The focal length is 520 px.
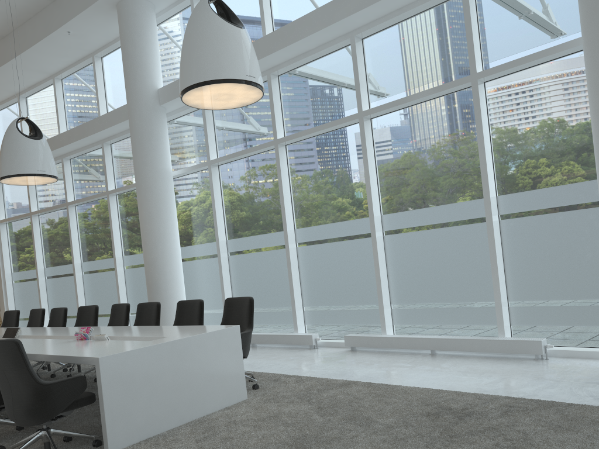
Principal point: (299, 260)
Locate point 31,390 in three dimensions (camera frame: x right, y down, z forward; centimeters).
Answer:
(-190, 92, 368)

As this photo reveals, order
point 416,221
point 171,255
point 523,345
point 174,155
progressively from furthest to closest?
point 174,155 > point 171,255 > point 416,221 > point 523,345

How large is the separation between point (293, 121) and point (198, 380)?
4708 millimetres

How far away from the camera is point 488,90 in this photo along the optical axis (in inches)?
234

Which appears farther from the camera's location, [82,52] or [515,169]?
[82,52]

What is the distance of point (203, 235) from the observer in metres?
9.49

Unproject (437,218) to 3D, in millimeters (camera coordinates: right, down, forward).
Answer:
(1730, -526, 6487)

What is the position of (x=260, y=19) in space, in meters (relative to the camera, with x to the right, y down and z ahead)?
(-0.63, -3.84, 8.26)

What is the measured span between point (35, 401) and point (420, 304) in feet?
15.2

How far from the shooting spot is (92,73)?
445 inches

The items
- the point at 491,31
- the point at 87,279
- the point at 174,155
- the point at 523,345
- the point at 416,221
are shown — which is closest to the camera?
the point at 523,345

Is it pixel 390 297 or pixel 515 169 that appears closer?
pixel 515 169

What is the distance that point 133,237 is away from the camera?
10.8 metres

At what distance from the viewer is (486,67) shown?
5940 mm

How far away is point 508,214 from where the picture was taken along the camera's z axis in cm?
590

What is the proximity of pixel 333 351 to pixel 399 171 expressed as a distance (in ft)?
8.55

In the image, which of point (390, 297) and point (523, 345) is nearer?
point (523, 345)

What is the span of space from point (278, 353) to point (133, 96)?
5.16 m

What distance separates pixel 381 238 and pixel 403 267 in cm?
50

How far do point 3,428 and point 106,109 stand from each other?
790cm

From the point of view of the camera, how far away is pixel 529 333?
19.1 ft

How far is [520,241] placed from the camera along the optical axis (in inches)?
229

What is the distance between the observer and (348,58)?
7.22 metres
